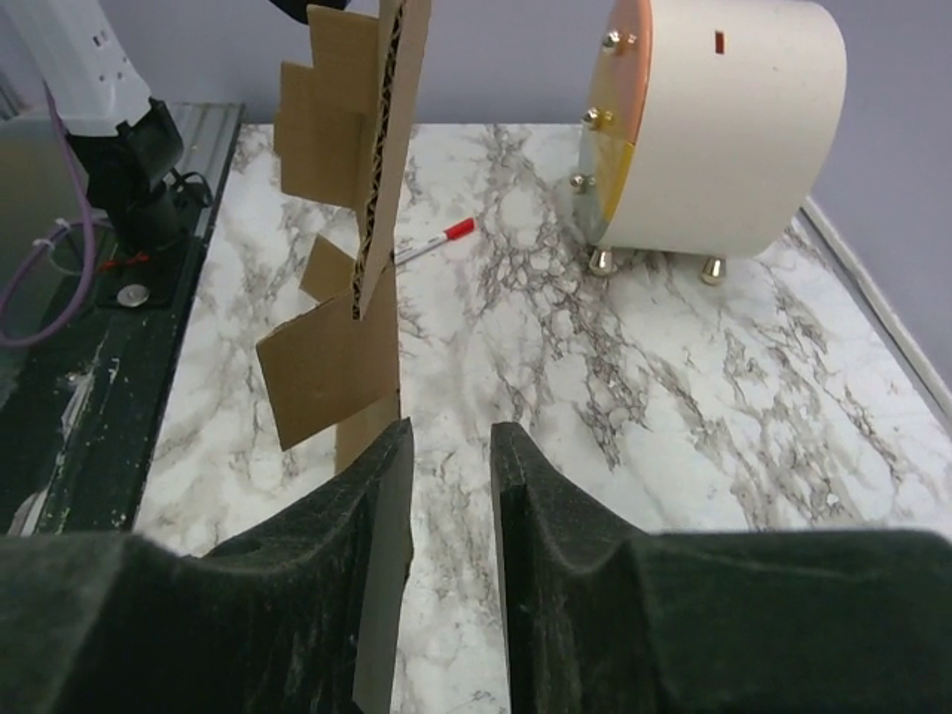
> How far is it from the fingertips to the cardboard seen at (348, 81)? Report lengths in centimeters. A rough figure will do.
Approx. 21 cm.
